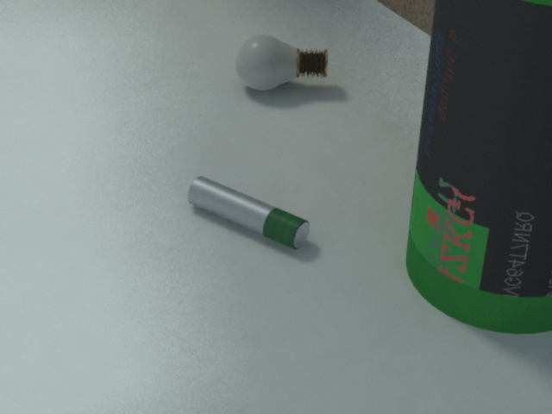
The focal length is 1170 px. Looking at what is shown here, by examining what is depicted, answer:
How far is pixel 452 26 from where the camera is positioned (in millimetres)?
317

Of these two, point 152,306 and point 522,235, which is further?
point 152,306

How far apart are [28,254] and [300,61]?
14.2 centimetres

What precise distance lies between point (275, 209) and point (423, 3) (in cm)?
16.2

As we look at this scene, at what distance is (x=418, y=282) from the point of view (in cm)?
37.2

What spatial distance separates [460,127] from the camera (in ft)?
1.075

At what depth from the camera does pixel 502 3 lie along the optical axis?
0.982 feet

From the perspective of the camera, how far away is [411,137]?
44.6cm

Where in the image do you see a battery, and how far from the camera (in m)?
[248, 212], 0.391 m

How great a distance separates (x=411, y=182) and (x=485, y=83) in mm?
111

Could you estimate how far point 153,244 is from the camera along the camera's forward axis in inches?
15.35

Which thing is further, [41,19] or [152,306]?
[41,19]

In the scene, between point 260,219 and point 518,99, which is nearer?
point 518,99

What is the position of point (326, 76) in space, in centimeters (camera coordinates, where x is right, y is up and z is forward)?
(2.0, 5.2, 46.7)

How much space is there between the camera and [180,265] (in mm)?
382

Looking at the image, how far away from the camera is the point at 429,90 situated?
34.0 centimetres

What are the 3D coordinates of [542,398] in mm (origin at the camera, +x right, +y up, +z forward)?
(77, -55, 337)

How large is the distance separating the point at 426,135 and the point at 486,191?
2.7 cm
